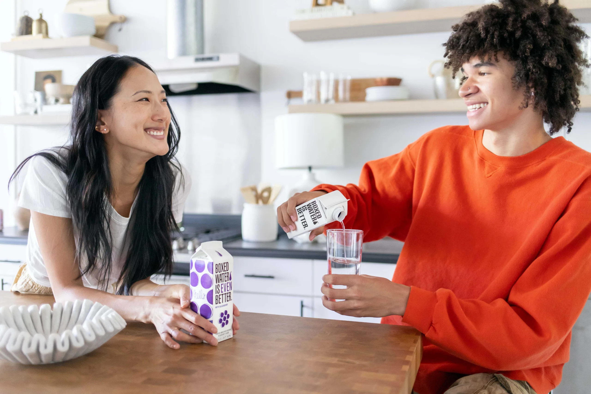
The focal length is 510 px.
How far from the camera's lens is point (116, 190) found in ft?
4.71

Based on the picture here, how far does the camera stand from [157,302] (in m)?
1.00

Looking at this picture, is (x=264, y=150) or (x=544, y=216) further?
(x=264, y=150)

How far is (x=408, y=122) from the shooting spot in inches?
104

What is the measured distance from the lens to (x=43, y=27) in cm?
304

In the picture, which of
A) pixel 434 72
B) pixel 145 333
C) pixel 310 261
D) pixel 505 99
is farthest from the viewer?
pixel 434 72

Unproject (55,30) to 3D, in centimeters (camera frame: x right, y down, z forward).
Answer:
(-155, -108, 327)

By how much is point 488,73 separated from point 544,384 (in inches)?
29.1

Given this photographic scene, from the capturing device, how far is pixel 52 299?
4.02ft

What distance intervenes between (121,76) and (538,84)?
1079mm

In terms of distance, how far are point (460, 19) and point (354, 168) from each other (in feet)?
2.95

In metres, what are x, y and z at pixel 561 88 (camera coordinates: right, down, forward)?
(0.65, -0.26, 1.24)

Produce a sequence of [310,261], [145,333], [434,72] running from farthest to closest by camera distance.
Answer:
[434,72], [310,261], [145,333]

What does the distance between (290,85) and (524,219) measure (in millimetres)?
1859

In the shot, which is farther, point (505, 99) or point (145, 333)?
point (505, 99)

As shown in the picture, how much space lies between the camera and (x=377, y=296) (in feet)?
3.28

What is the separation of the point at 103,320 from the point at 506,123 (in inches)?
40.0

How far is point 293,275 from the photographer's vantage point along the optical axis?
2180 mm

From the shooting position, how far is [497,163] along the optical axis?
1.27 metres

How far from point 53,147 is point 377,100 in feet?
5.07

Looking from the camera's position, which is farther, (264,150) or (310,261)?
(264,150)

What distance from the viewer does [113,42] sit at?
10.3 feet

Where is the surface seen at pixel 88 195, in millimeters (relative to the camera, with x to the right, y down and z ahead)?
(-529, -4, 1295)
